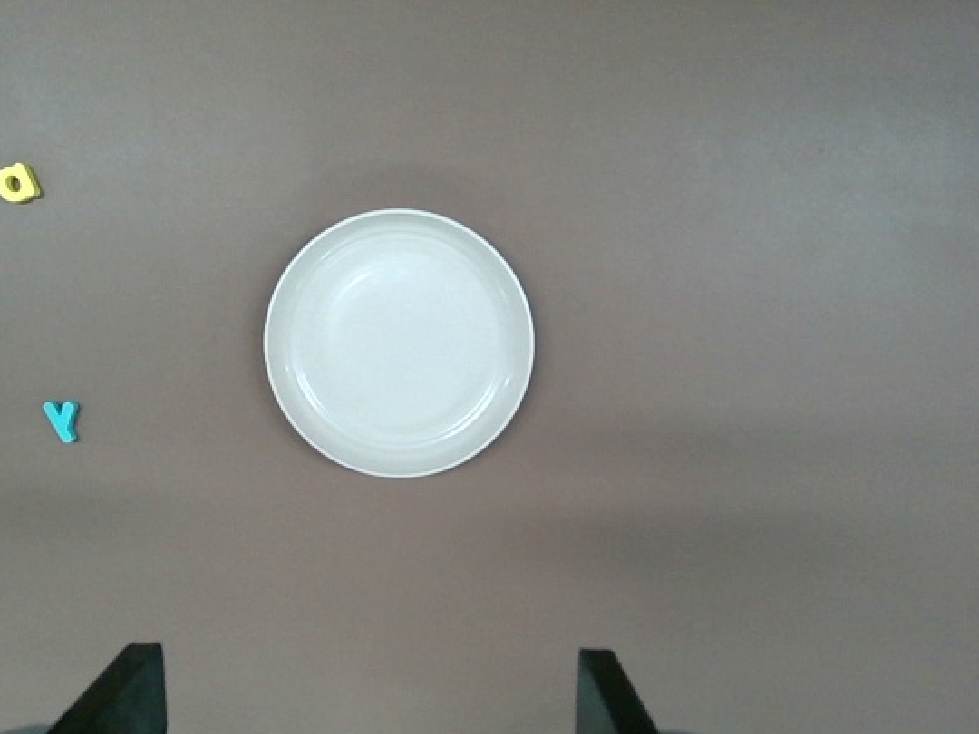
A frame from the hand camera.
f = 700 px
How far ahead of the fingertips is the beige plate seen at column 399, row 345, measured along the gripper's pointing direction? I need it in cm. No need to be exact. Approx. 38 centimeters
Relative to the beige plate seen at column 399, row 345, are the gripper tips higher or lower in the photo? Lower
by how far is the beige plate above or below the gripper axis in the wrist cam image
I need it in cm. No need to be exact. 6 centimeters up
